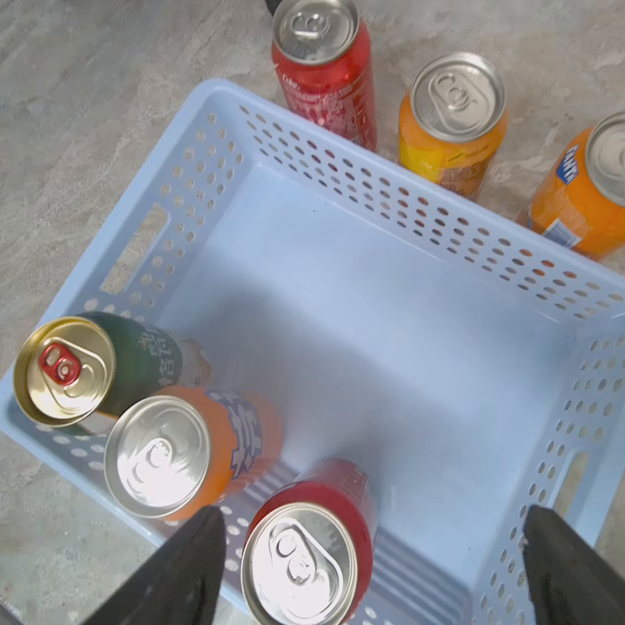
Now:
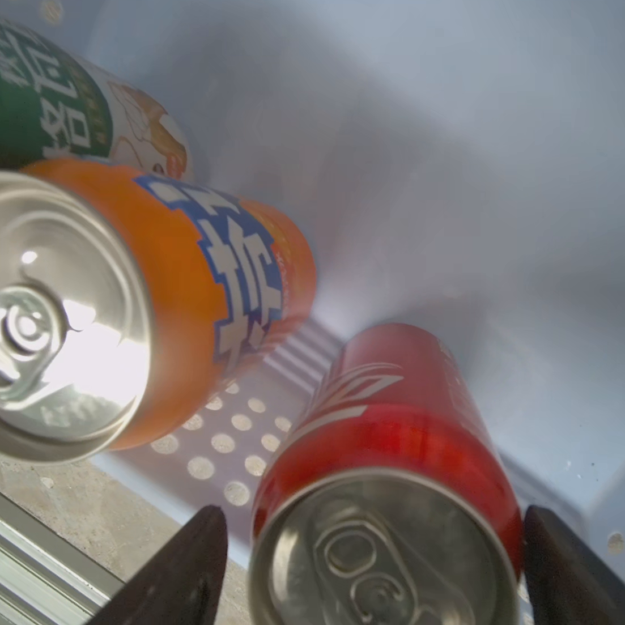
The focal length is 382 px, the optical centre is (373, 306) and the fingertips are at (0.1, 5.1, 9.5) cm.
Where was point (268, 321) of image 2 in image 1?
[254, 455]
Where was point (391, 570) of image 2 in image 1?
[305, 552]
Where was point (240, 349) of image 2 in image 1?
[241, 465]
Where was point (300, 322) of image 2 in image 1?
[273, 463]
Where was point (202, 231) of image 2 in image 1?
[228, 411]
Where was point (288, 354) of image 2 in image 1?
[261, 485]
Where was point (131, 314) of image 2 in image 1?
[201, 446]
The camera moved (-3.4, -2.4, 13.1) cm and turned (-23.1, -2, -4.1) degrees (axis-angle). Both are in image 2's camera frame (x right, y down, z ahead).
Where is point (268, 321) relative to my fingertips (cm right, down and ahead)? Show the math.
In image 1: (254, 455)
Lens distortion: small, but non-square pixels can throw off triangulation
Depth by eye ≈ 12.1 cm
Right of the camera = (x - centre x) * depth / focal length = (268 - 373) * 12.1 / 382 = -3.3 cm
Down from the camera = (y - centre y) * depth / focal length = (321 - 306) * 12.1 / 382 = 0.5 cm
From the fingertips = (right, down, depth) - fingertips = (-3.3, 0.5, 12.1) - (0.1, 5.1, 9.5) = (-3.4, -4.6, 2.6) cm
Would closing now pinch that exact spot? no
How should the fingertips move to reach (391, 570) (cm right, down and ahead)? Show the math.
In image 1: (305, 552)
Lens distortion: small, but non-square pixels can throw off triangulation
Depth by eye ≈ 7.7 cm
Right of the camera ≈ 0.4 cm
Down from the camera ≈ 4.9 cm
From the fingertips = (right, down, depth) - fingertips = (0.4, 4.9, 7.7) - (0.1, 5.1, 9.5) = (0.3, -0.2, -1.8) cm
Would closing now pinch that exact spot? yes
